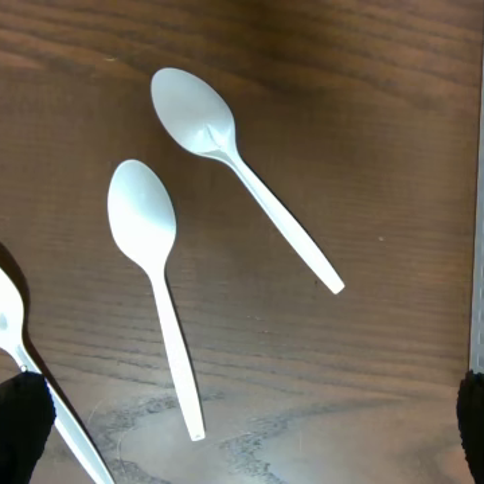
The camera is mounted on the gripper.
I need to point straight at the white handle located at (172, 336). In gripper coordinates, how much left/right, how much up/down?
4.5 cm left, 9.0 cm down

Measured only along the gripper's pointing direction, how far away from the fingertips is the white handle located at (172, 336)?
about 13.6 cm

